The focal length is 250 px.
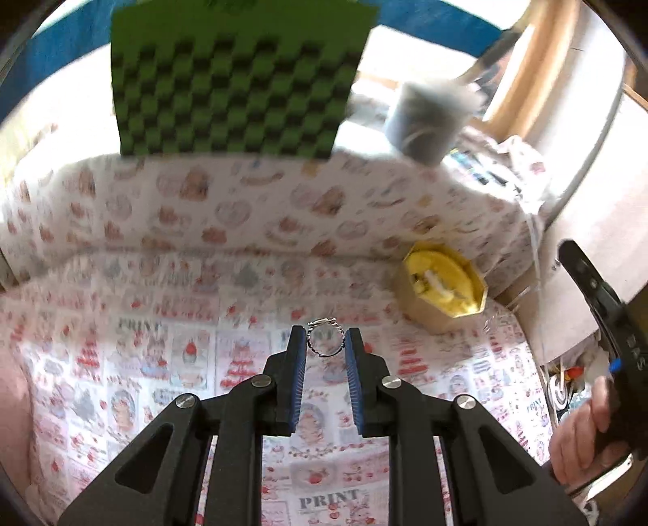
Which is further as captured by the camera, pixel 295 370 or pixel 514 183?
pixel 514 183

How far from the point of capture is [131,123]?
0.419ft

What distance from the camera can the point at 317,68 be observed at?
130mm

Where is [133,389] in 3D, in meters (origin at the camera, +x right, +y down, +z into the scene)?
(-0.169, 0.107, 0.156)

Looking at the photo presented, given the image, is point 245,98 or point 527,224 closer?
point 245,98

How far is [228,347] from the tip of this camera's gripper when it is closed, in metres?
0.123

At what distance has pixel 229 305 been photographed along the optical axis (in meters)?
0.236

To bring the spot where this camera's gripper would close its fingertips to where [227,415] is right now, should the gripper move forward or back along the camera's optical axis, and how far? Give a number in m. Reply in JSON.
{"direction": "back", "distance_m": 0.070}

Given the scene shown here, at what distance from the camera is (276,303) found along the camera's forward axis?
0.254 m

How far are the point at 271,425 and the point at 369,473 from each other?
180 millimetres

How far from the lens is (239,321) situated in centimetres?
23.0

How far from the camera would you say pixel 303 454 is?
168 mm

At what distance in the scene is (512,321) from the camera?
13.58 inches

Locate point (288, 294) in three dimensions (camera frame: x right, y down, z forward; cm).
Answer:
(-3.6, 2.6, 26.3)

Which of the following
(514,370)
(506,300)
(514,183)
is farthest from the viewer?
(506,300)

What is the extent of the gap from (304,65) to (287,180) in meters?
0.122

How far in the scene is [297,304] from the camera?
10.21 inches

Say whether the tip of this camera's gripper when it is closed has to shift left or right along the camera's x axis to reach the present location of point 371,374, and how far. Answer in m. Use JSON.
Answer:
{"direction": "right", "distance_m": 0.018}

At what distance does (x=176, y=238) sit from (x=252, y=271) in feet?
0.350

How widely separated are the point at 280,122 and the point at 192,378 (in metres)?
0.223

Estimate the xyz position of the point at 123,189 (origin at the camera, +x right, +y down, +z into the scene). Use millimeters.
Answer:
(-214, -87, 194)

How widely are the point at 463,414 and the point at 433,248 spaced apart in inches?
12.32

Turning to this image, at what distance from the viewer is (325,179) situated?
241 millimetres

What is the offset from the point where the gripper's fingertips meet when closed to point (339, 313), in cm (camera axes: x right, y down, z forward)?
(1.9, 1.2, 13.3)

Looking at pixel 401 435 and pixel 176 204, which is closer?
pixel 401 435

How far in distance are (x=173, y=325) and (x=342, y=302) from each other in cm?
18.0

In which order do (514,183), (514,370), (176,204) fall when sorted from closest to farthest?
(176,204)
(514,370)
(514,183)
